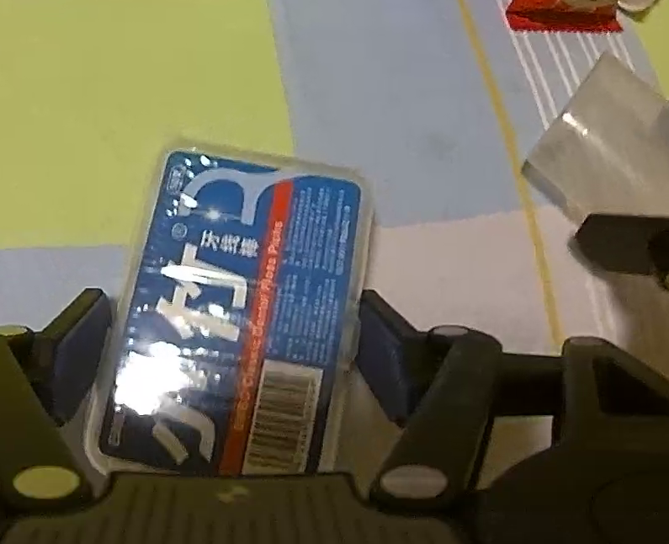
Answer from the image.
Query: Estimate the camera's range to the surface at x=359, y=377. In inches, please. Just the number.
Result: 6.5
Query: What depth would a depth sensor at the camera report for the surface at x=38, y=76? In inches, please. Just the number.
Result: 7.0
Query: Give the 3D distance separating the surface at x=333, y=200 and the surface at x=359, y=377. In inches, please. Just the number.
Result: 2.0
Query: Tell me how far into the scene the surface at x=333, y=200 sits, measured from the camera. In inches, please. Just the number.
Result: 5.8
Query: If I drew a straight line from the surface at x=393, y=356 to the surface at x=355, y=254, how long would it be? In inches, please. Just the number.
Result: 1.3
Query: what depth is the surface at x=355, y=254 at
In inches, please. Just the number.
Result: 5.8
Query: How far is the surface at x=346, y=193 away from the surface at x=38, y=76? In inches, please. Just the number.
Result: 4.3
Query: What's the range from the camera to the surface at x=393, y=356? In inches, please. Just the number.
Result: 4.8
